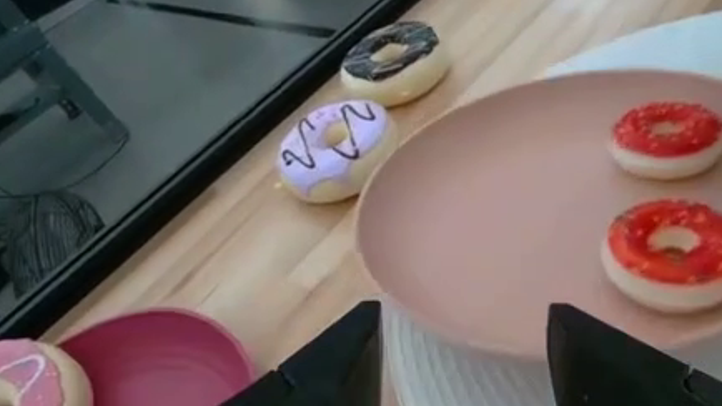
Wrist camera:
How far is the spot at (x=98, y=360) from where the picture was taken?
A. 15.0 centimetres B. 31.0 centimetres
B.
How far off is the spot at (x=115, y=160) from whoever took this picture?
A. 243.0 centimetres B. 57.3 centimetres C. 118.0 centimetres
A.
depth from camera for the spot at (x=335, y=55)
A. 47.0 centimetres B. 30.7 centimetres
A.
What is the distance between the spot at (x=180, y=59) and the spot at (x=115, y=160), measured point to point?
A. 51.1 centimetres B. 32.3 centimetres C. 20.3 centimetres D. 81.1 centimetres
D.
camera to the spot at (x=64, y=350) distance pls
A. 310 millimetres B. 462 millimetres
A.
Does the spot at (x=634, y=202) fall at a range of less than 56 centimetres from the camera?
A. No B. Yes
B.
